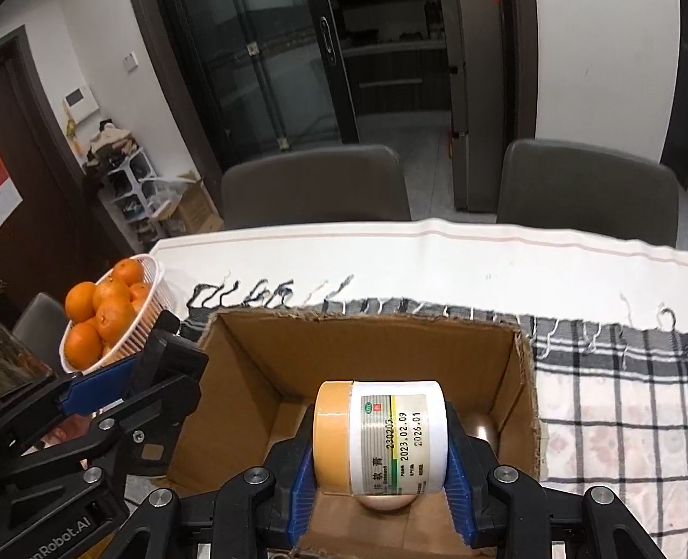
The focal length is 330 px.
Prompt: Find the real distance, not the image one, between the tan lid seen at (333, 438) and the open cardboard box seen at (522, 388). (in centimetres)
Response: About 13.7 centimetres apart.

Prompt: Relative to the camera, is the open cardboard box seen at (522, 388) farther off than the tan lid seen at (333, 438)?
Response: Yes

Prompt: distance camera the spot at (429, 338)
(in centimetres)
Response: Estimated at 21.2 centimetres.

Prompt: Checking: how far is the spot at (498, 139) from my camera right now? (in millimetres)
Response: That's 1316 millimetres.

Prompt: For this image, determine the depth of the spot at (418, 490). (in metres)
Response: Close to 0.084 metres.

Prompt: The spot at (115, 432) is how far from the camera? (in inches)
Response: About 3.4 inches from the camera.

